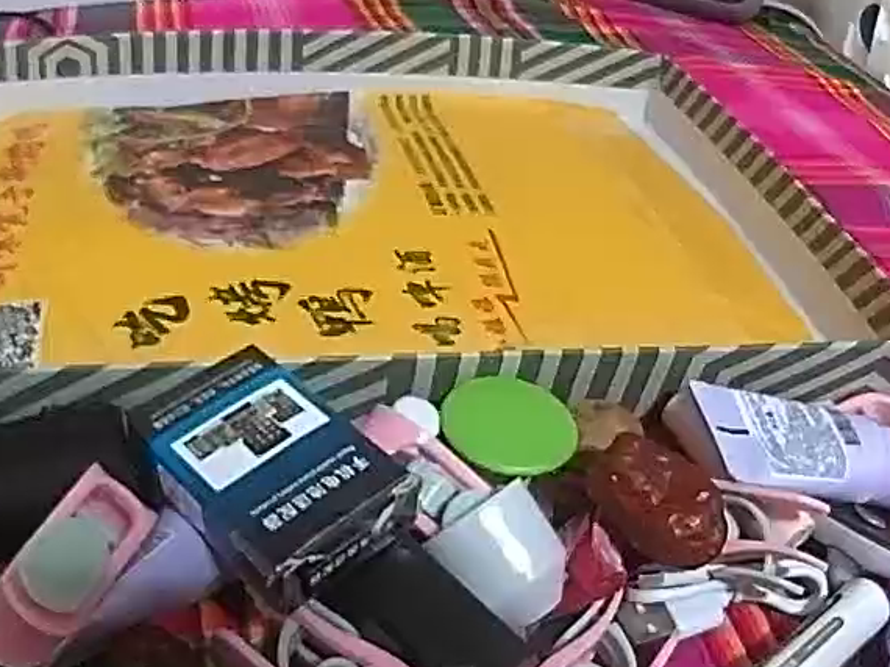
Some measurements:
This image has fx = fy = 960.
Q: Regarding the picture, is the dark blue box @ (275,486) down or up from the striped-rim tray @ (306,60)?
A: Down.
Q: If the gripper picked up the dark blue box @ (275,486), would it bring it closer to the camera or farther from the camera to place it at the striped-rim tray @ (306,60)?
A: Farther.
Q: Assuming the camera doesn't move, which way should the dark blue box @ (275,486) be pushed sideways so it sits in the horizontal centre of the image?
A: Right.
